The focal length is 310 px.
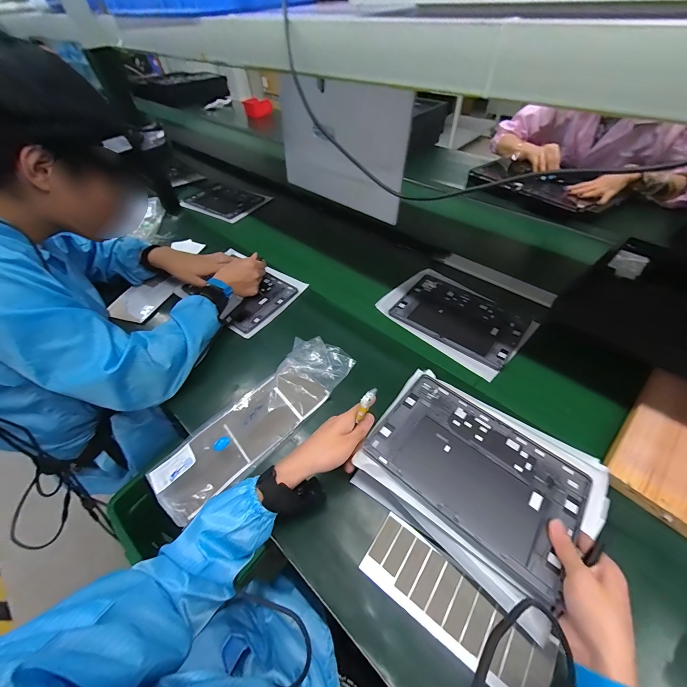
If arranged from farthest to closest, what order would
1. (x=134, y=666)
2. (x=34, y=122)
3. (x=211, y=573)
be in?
(x=34, y=122) > (x=211, y=573) > (x=134, y=666)

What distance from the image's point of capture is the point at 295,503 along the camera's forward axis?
0.41 meters

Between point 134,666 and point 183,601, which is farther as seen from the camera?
point 183,601

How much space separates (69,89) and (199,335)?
422 millimetres

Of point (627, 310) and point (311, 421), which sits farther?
point (627, 310)

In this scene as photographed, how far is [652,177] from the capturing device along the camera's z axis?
882mm

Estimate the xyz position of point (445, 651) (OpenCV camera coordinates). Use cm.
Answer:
(11.3, 34.0, 34.2)

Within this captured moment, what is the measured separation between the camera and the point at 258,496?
383 mm

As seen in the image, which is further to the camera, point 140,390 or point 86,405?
point 86,405

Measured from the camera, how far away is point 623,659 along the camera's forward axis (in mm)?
268

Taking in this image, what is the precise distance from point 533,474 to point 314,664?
1.331ft

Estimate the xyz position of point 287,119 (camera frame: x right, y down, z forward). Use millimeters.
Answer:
(-153, -608, 843)

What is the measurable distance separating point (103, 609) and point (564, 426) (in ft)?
2.06

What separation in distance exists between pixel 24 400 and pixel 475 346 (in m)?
0.81

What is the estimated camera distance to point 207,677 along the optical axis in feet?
1.08

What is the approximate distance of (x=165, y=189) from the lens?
0.97 metres

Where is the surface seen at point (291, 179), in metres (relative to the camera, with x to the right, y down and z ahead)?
(-0.163, -0.510, 0.966)

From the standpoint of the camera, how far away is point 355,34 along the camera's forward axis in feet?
1.62

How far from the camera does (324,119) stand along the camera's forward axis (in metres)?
0.74

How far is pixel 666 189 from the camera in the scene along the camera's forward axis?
892 mm

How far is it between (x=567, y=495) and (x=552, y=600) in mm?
123

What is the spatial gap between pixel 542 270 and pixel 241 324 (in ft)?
3.85

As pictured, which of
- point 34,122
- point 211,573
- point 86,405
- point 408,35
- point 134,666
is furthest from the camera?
point 86,405
